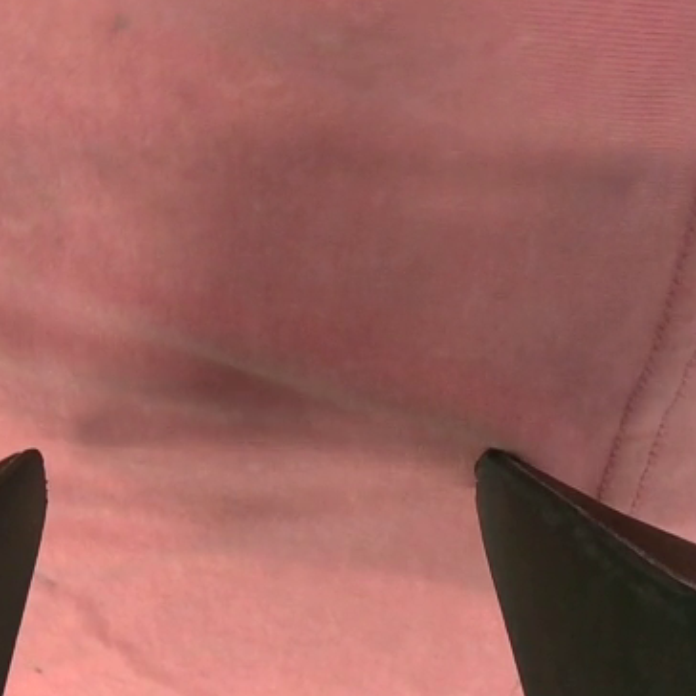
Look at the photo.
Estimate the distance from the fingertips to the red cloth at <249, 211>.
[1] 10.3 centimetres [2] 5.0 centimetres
[2] 5.0 centimetres
